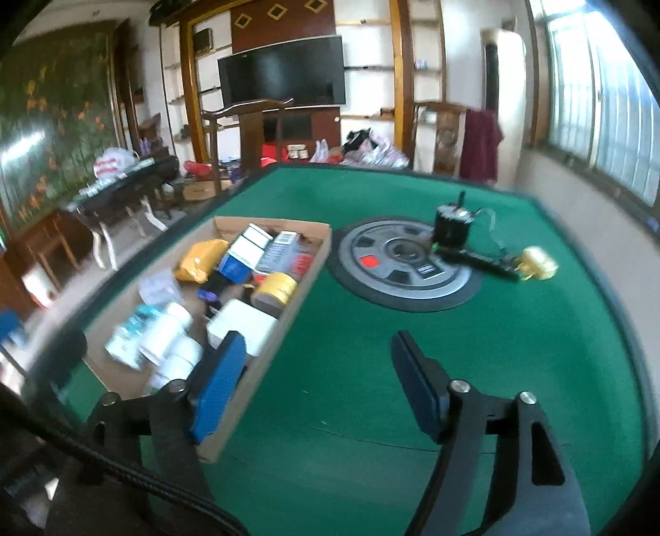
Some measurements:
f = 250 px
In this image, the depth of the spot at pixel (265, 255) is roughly 0.3 meters.
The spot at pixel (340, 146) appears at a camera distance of 2.0 meters.
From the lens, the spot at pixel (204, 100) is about 2.1 meters away.
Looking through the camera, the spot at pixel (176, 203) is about 2.4 meters away.
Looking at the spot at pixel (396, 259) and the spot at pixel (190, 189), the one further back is the spot at pixel (190, 189).
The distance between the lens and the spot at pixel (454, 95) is 1.5 meters.
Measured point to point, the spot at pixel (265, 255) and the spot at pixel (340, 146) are 2.1 meters apart.
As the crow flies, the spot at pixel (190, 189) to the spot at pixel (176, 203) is 0.3 meters.
